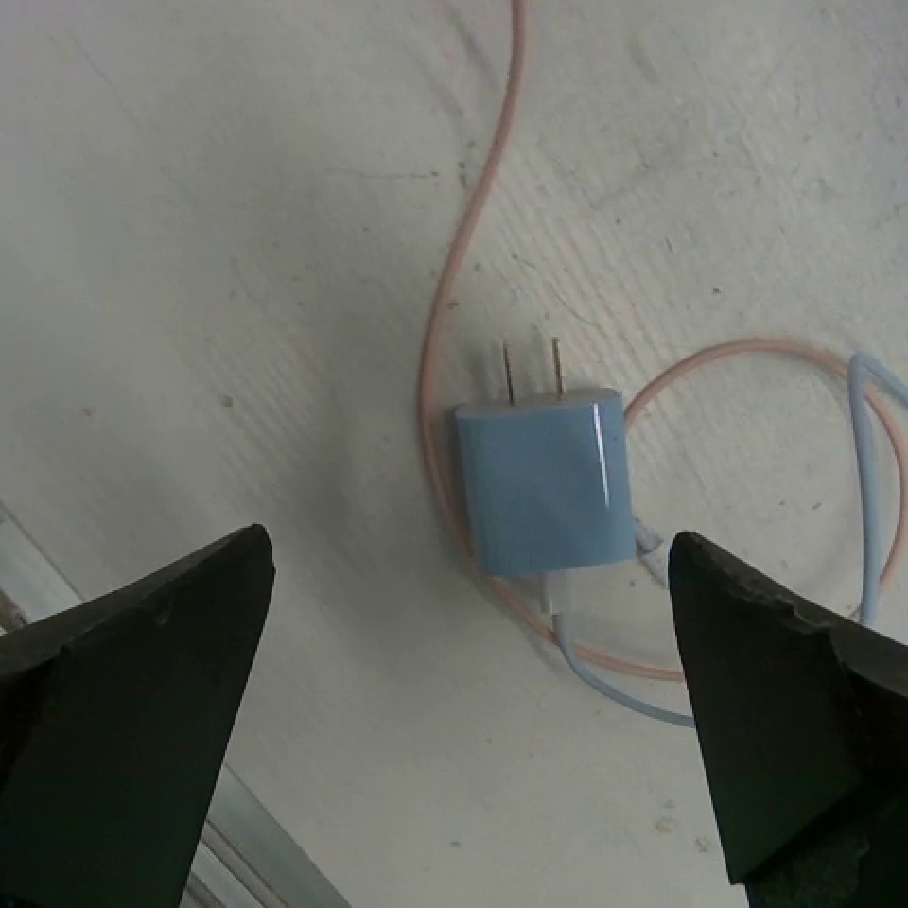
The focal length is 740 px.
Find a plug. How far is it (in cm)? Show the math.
Pixel: (543, 458)
Edges: (462, 468), (625, 448)
Apparent size = sqrt((625 - 462)^2 + (468 - 448)^2) = 164 px
Real size: about 4.1 cm
Depth = focal length * real size / apparent size = 740 * 4.1 / 164 = 18.5 cm
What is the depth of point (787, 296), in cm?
20.4
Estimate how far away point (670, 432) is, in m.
0.21
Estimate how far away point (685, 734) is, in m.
0.23
